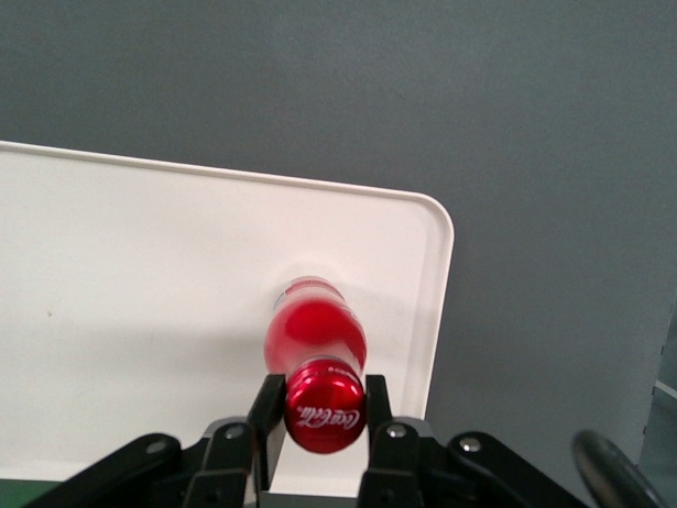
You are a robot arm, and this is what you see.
Q1. Is the surface at (324, 109) nearer to the point the photo was taken from than the bottle @ (316, 339)? Yes or no?
A1. No.

Q2. please estimate depth for the tray @ (121, 275)
A2. 331 millimetres.

Q3. Find the depth of the surface at (330, 53).
A3. 316 millimetres.

Q4. Could you estimate how far the surface at (549, 365) is from the camera?
A4. 371 millimetres.

